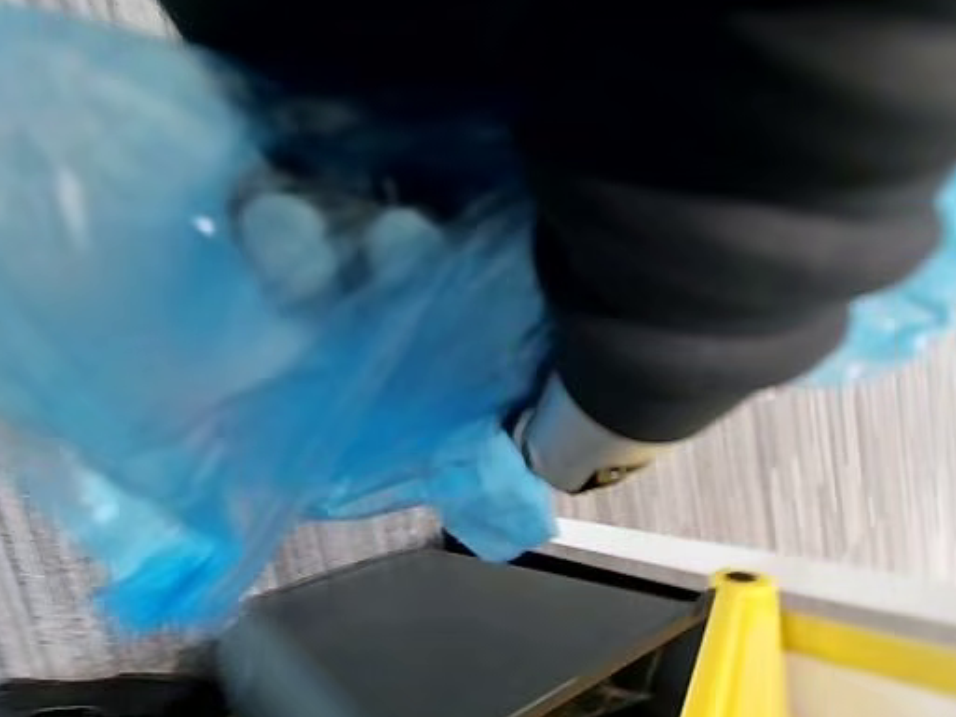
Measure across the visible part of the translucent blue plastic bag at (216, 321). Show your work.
True span ≈ 8.7 cm
Edges: (216, 62), (216, 619)
Apparent span = 619 − 62 = 557 px
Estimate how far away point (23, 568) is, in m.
0.494
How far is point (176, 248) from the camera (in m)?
0.074
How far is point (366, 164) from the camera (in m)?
0.072
